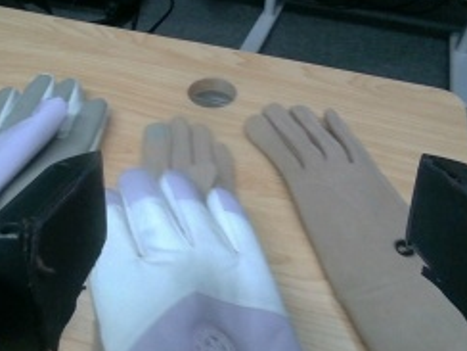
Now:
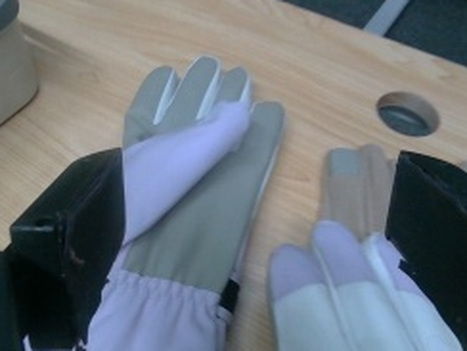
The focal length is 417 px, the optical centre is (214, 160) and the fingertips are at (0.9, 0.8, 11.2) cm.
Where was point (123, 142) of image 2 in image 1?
out of view
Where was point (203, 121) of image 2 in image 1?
[29, 117]
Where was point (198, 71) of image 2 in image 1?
[34, 86]
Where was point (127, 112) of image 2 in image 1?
out of view
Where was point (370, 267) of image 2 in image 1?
[158, 190]
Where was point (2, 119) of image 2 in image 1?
out of view
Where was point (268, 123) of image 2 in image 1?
[93, 114]
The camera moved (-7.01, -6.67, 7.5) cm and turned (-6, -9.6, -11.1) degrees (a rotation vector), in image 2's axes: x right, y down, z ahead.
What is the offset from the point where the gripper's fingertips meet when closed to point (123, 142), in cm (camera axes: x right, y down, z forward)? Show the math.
Match in image 1: out of view, so can't triangulate
Depth ~ 28.5 cm
Right of the camera = (x - centre x) * depth / focal length = (123 - 214) * 28.5 / 417 = -6.2 cm
Down from the camera = (y - centre y) * depth / focal length = (142 - 160) * 28.5 / 417 = -1.2 cm
Offset = (right, down, depth) - fingertips = (-6.2, -1.2, 28.5) - (0.9, 0.8, 11.2) = (-7.1, -2.0, 17.3) cm
Between the fingers? no
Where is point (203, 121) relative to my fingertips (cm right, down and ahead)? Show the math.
Match in image 1: (29, 117)
Lens distortion: small
Without the rotation = (29, 117) rotated by (6, 9.6, 11.1) degrees = (120, 49)
Disparity in x = 120 - 203 = -83 px
Pixels from centre = 120 - 214 = -94 px
Depth = (focal length * move right - pixels from centre * move ahead) / disparity = (417 * (-7.01) - (-94) * 7.5) / (-83) = (-2923.17 - (-705)) / (-83) = -2218.17 / (-83) = 26.7 cm
Right of the camera = (x - centre x) * depth / focal length = (203 - 214) * 26.7 / 417 = -0.7 cm
Down from the camera = (y - centre y) * depth / focal length = (121 - 160) * 26.7 / 417 = -2.5 cm
Offset = (right, down, depth) - fingertips = (-0.7, -2.5, 26.7) - (0.9, 0.8, 11.2) = (-1.6, -3.3, 15.5) cm
Between the fingers? no
